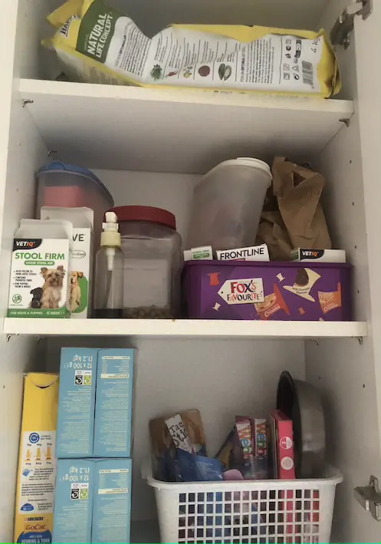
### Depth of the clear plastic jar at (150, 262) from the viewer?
108.3 centimetres

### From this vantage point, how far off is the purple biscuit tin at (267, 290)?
107.4 centimetres

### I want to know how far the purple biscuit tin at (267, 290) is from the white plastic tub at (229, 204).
16.9 centimetres

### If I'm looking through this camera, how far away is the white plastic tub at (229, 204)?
116.7 centimetres

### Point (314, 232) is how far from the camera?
116.9 centimetres

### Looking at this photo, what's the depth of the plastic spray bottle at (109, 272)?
106.7 centimetres

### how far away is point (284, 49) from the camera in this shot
108.9 centimetres

